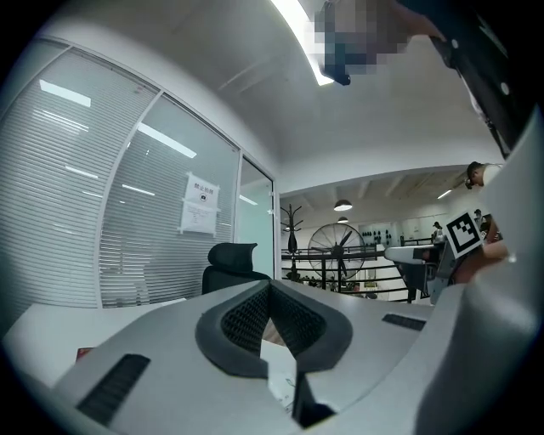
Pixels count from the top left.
The spot at (249, 188) lies at roughly 5.4 feet from the camera.
The camera's distance to the spot at (369, 131) comes out to 5.5 feet.
Of the two, the spot at (297, 131) and the spot at (279, 104), the farther is the spot at (297, 131).
The segment joining the spot at (278, 132) and the spot at (249, 188) has a length of 5.6 feet.
In this image, the depth of the spot at (357, 181) is roughly 5.9 feet.
